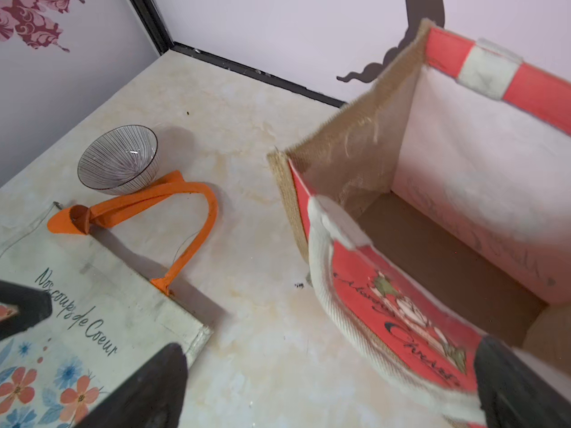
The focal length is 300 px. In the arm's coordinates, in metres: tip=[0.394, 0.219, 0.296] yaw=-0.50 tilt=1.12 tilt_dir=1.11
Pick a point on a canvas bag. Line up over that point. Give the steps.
Canvas bag: at (104, 301)
Going straight down, the gripper lands at: (348, 414)
Error right in the picture ~ -0.300 m
Error up in the picture ~ 0.103 m
Picture right, in the arm's axes = (cos(yaw), sin(yaw)) = (cos(-0.50), sin(-0.50)) = (0.878, -0.479)
Picture up, in the arm's axes = (-sin(yaw), cos(yaw)) = (0.479, 0.878)
Move = error right * picture right + error up * picture up = -0.300 * (0.878, -0.479) + 0.103 * (0.479, 0.878) = (-0.214, 0.234) m
New position = tip + move = (0.394, 0.219) + (-0.214, 0.234) = (0.180, 0.453) m
Length of the move = sqrt((-0.214)**2 + 0.234**2) = 0.317 m
Lined up to begin with (within 0.02 m)? 0.317 >= 0.02, so no
